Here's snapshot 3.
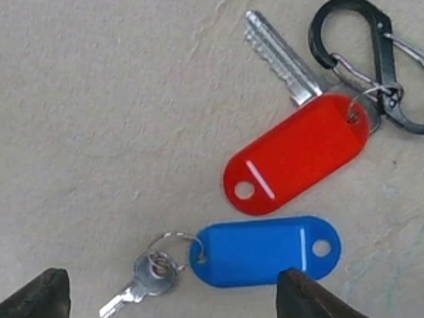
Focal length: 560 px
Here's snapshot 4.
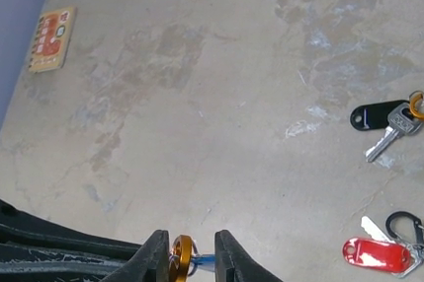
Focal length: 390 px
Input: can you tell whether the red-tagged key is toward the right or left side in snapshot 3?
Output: Right
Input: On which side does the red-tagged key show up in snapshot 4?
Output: Right
